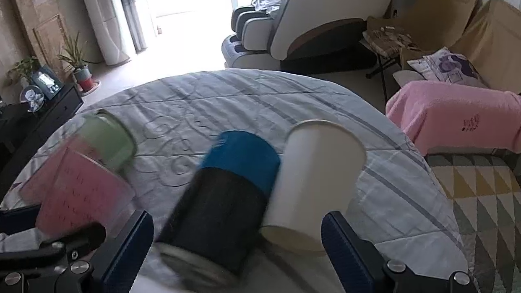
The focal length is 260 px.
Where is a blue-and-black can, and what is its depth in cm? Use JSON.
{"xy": [224, 208], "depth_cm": 16.4}
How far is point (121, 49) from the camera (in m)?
2.311
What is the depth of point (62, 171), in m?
0.163
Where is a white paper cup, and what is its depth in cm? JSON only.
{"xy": [312, 186], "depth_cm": 16.8}
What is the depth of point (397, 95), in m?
0.691
